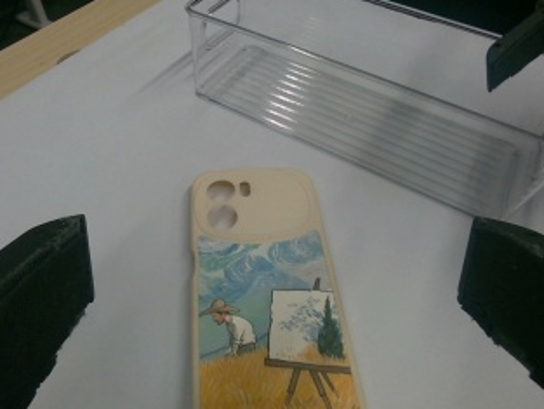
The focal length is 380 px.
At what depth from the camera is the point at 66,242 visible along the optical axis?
0.073 m

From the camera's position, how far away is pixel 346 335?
7.77 inches

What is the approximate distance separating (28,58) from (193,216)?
274 mm

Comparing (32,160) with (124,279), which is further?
(32,160)

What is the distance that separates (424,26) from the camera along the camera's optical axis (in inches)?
16.36

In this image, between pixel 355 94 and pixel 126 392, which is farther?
pixel 355 94

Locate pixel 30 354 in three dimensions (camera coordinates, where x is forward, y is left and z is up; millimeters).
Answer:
(62, 42, -26)

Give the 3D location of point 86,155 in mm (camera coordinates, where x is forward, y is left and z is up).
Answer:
(266, 136, 36)

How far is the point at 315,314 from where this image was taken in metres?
0.201

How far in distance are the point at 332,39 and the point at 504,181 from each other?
0.685 feet

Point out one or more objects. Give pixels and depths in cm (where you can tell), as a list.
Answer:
- clear tray (395, 117)
- case (265, 289): 20.6 cm

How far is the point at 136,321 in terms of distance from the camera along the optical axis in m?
0.200

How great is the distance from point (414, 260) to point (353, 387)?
94mm

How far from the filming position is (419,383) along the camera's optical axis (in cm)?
19.9

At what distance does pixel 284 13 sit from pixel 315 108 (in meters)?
0.158

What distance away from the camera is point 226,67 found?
34.1cm

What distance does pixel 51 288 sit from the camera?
0.221ft

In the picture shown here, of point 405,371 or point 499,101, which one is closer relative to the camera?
point 405,371
